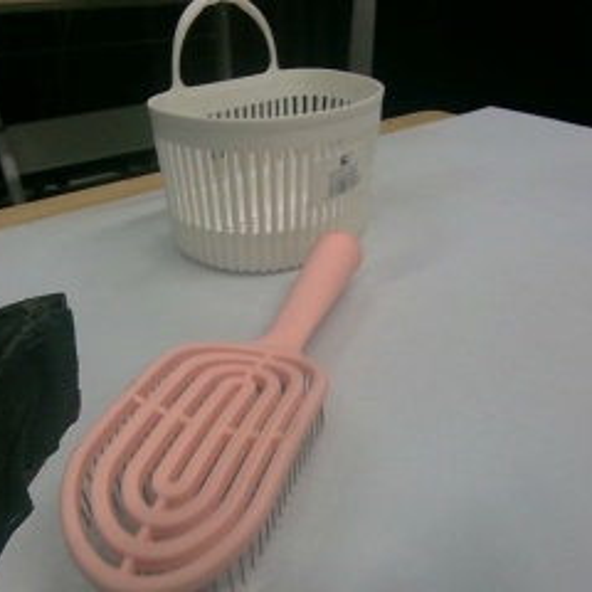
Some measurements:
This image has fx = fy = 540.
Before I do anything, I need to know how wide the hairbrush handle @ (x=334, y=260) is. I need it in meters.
0.023 m
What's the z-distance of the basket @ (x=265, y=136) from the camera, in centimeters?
29.5 cm
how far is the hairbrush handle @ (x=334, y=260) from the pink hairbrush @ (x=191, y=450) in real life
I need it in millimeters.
146 mm
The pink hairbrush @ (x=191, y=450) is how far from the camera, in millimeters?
189 mm
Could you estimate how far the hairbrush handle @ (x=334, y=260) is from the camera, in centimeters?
30.0 cm
